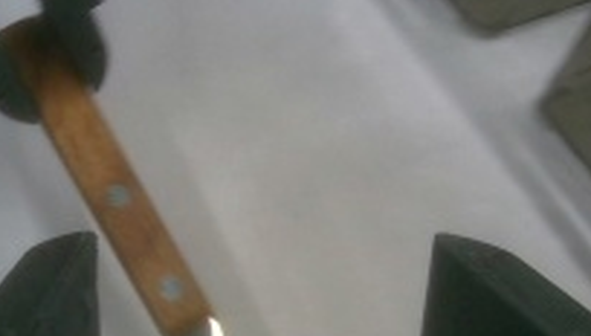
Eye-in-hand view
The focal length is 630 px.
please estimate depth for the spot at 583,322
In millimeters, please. I'd estimate 77 mm.
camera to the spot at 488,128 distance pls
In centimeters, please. The depth is 23 cm.
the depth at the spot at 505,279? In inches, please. 3 in or so.
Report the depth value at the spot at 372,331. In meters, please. It's roughly 0.18 m from the lens.
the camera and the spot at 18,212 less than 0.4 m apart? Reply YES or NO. YES
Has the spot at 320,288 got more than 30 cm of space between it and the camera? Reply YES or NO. NO
